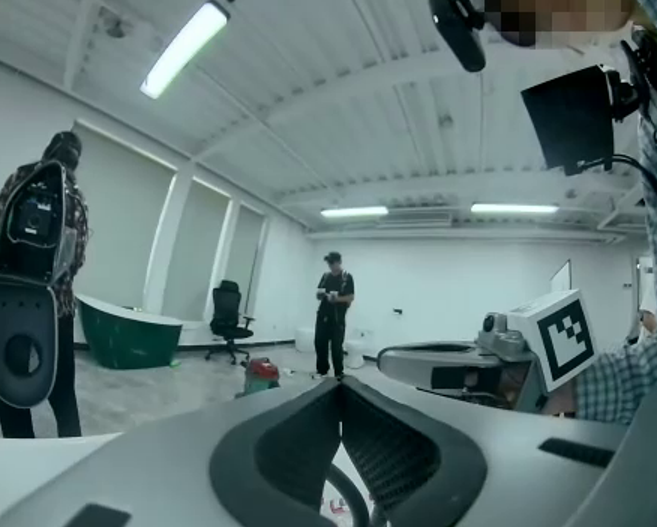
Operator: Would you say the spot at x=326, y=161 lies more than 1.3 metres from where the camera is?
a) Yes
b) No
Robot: a
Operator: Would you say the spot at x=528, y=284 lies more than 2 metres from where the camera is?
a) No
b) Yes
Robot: b
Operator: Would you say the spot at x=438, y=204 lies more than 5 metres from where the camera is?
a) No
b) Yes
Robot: a
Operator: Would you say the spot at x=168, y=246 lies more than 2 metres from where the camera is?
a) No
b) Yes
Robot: b
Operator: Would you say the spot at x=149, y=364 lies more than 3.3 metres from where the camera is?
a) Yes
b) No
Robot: b
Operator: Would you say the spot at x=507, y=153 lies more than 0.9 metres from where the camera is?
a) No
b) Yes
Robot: b
